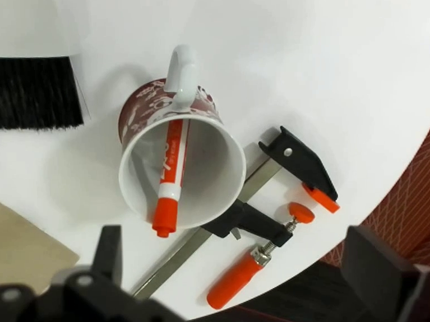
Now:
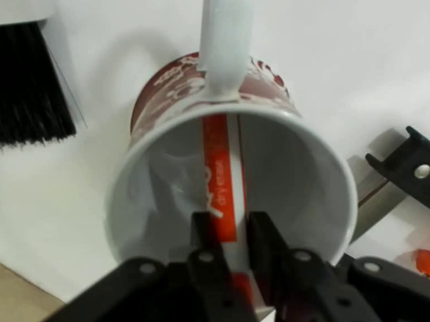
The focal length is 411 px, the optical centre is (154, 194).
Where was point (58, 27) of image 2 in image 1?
[79, 60]
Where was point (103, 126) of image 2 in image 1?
[101, 120]
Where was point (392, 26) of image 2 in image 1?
[270, 69]
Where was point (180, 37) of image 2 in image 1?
[152, 69]
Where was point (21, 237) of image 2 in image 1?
[35, 194]
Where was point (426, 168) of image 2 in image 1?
[290, 150]
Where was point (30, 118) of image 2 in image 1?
[56, 113]
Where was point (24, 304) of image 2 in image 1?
[31, 244]
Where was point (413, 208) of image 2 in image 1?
[286, 175]
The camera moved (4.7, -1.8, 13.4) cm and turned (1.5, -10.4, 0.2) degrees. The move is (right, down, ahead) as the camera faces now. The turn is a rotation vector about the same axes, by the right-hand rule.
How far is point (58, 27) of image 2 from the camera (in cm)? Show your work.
Same point in image 1: (79, 60)
Lens distortion: small
With the camera's turn undone = (79, 60) rotated by (-1.5, 10.4, -0.2) degrees = (154, 74)
Parallax in x = 154 − 58 = 96 px
Pixels from centre = 154 − 154 = 0 px
Depth = (focal length × move right − pixels from centre × move ahead) ÷ parallax = (411 × 4.7 − 0 × 13.4) ÷ 96 = (1931.7 − 0) ÷ 96 = 1931.7 ÷ 96 = 20.1 cm
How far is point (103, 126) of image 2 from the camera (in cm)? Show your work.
Same point in image 1: (101, 120)
Lens distortion: small
With the camera's turn undone = (101, 120) rotated by (-1.5, 10.4, -0.2) degrees = (176, 132)
Parallax in x = 176 − 103 = 73 px
Pixels from centre = 176 − 154 = 22 px
Depth = (focal length × move right − pixels from centre × move ahead) ÷ parallax = (411 × 4.7 − 22 × 13.4) ÷ 73 = (1931.7 − 294.8) ÷ 73 = 1636.9 ÷ 73 = 22.4 cm
